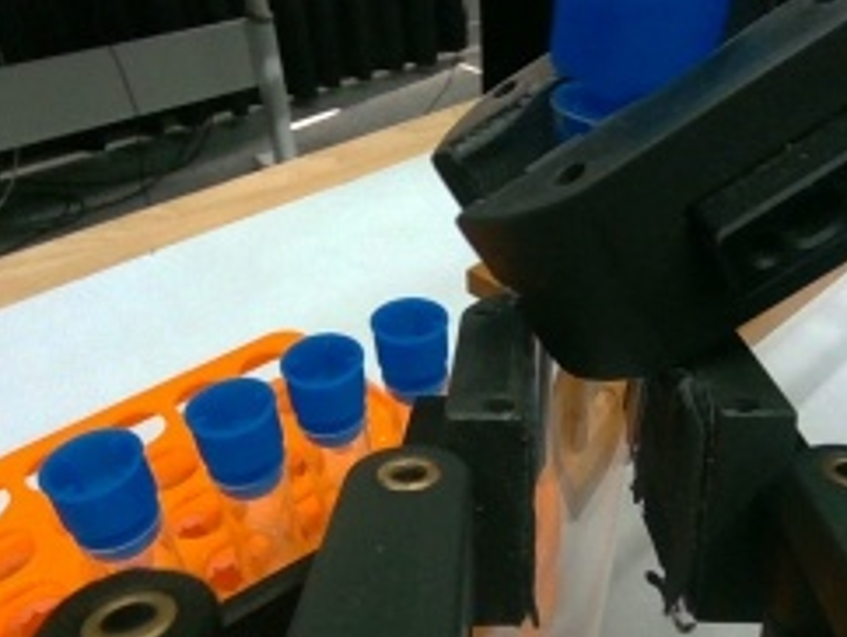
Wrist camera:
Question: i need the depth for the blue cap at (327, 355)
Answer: It's about 15.2 centimetres away.

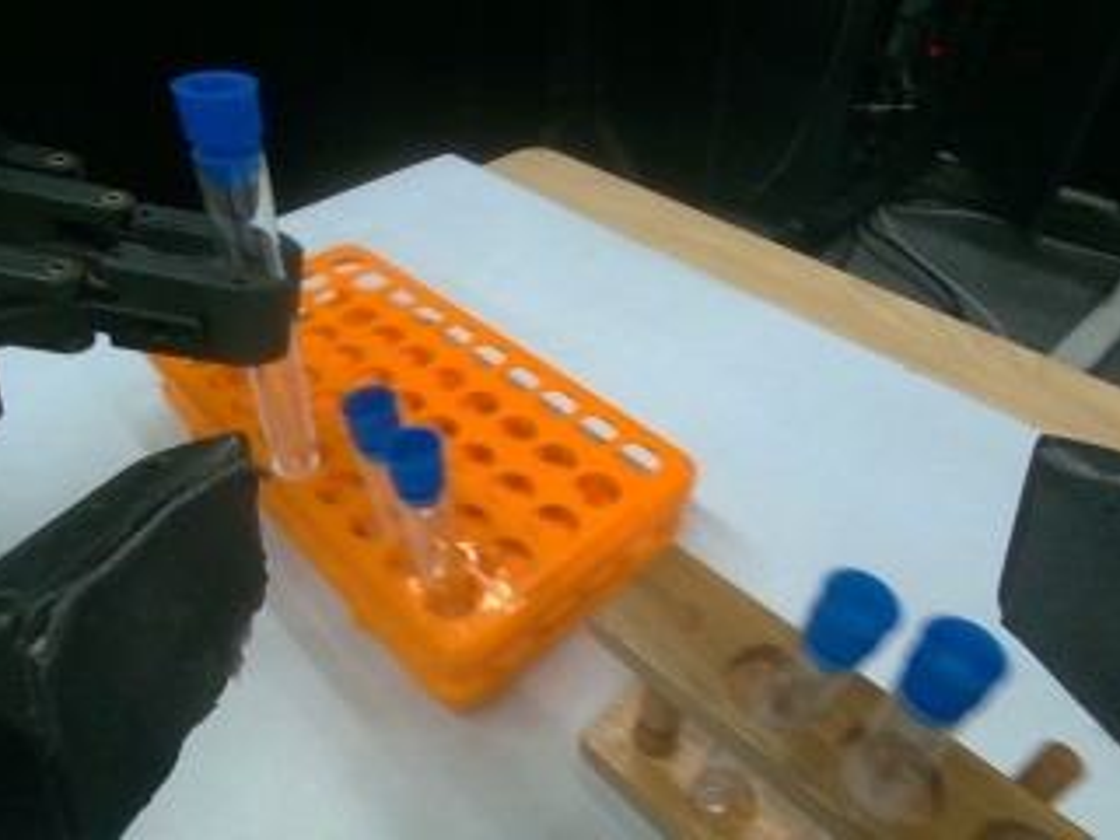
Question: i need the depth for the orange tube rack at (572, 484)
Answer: It's about 28.2 centimetres away.

